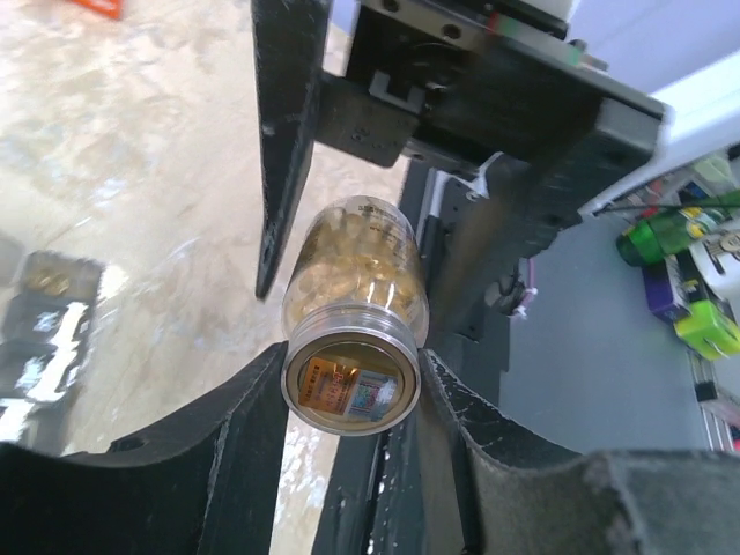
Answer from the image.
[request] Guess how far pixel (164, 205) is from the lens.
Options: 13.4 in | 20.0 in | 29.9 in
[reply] 13.4 in
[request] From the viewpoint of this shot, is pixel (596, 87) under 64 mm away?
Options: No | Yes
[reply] No
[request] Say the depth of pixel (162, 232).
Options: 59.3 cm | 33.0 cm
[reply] 33.0 cm
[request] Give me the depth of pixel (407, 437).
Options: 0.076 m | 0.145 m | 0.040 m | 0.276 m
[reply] 0.076 m
